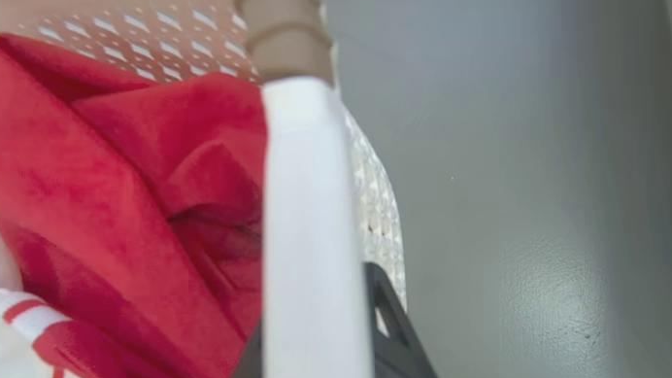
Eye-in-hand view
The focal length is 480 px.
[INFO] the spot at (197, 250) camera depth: 159 millimetres.
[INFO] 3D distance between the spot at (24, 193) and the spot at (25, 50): 51 millimetres.
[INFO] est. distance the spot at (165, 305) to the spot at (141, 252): 18 millimetres.
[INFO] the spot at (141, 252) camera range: 140 millimetres.
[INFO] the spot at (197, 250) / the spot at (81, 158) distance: 47 millimetres.
